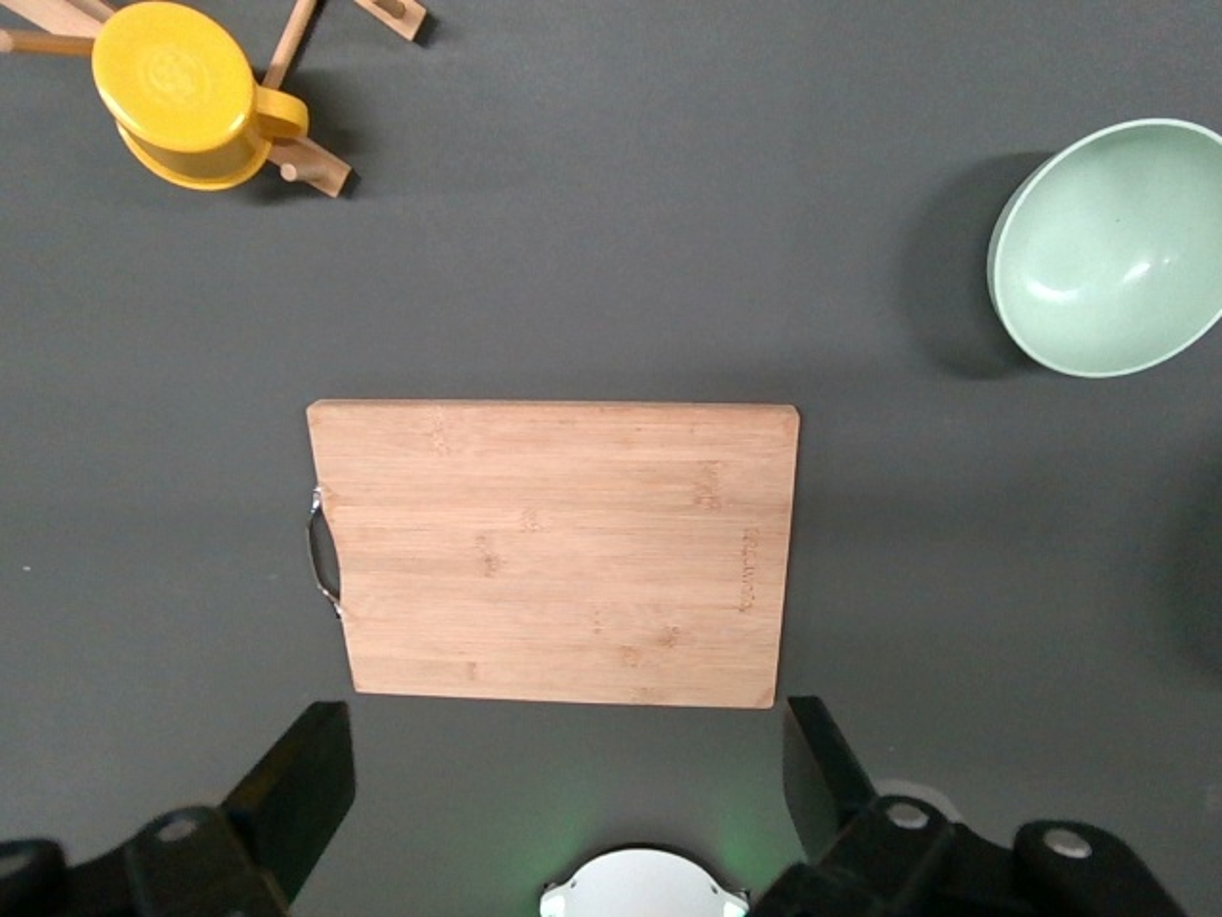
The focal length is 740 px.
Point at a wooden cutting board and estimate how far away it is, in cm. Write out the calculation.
Location: (554, 551)
Edge pixels: (336, 550), (789, 557)
Size in the image = √((789 - 336)² + (557 - 550)²) = 453 px
Actual size ≈ 32.5 cm
Depth = focal length · actual size / size in the image = 740 · 32.5 / 453 = 53.1 cm
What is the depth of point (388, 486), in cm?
51.6
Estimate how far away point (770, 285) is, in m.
0.46
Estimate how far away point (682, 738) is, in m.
0.59
